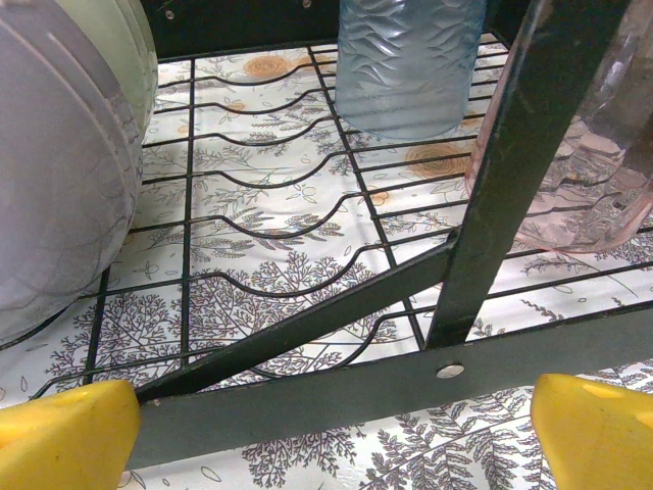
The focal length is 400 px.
Work out how far the spot at x=78, y=466 is from the bluish cup at x=408, y=61. Round it.
roughly 21 cm
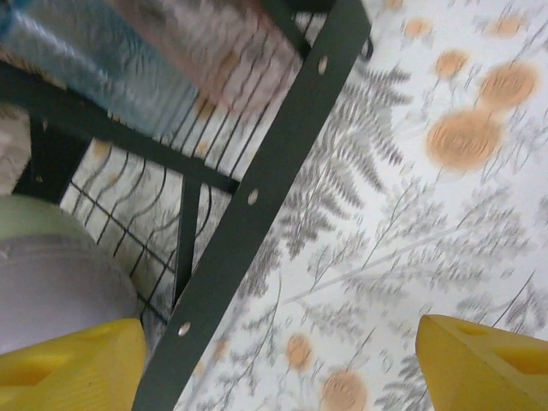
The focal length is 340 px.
Work out how far the pink cup at x=223, y=50 is from the bluish cup at x=77, y=50. Round it.
roughly 11 cm
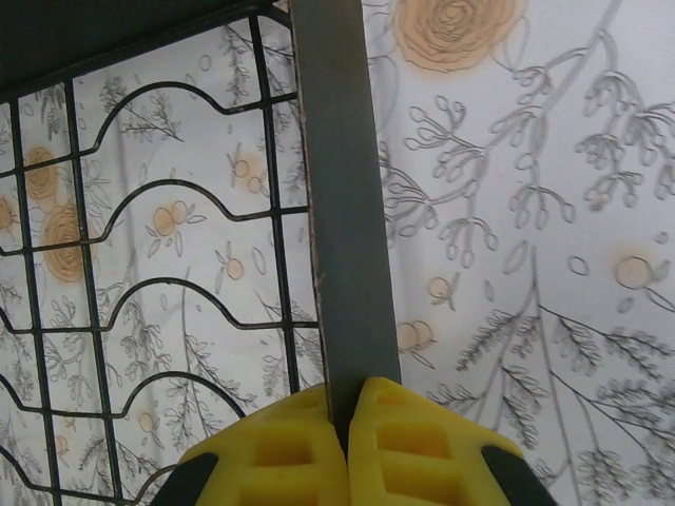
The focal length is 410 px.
Work out how far the spot at x=135, y=260 is from the spot at x=427, y=210. Round it.
roughly 13 cm
